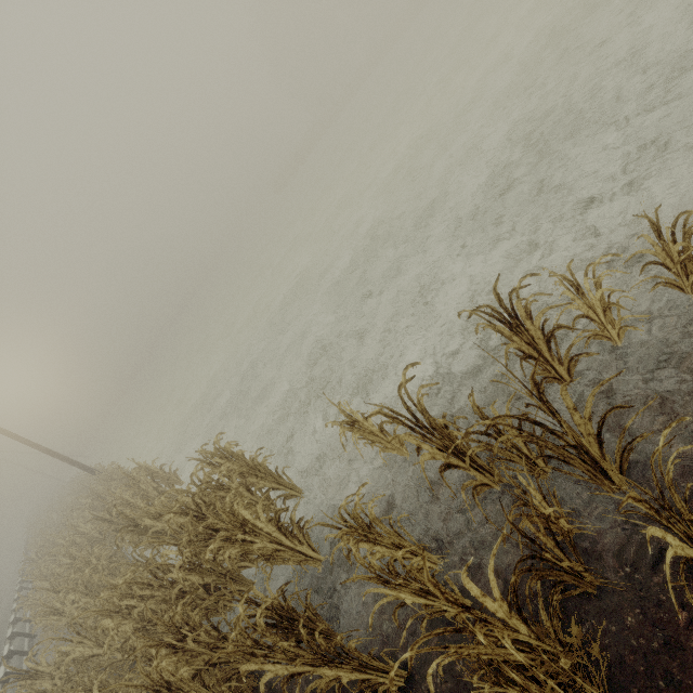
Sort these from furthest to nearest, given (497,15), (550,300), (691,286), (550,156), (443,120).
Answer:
(497,15), (443,120), (550,156), (550,300), (691,286)

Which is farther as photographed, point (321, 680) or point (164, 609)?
point (164, 609)

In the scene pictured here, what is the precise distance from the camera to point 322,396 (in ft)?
26.7

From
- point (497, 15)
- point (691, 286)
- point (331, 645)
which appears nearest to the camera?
point (331, 645)

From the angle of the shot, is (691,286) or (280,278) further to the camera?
(280,278)

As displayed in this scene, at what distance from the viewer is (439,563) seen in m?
3.85

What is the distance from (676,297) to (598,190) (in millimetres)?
2558

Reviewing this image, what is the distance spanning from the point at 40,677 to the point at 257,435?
251 inches

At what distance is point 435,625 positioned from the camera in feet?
11.6

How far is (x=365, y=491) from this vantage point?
537cm

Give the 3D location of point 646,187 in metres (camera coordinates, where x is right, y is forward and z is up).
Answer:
(4.04, 4.66, 2.13)

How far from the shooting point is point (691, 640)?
90.5 inches

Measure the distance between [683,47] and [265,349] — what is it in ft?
41.9

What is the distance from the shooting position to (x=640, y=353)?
3.55 meters

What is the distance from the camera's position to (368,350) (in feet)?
25.4

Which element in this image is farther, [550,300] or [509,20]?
[509,20]

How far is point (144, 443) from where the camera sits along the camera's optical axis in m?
23.3

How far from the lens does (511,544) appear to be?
3.44 m

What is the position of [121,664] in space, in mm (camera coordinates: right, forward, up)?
(-4577, 7059, -6474)

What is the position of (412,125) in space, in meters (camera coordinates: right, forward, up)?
(3.14, 16.59, 10.60)

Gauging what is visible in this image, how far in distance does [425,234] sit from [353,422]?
6.14 m

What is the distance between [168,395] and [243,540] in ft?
84.9

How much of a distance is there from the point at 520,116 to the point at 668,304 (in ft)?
23.9
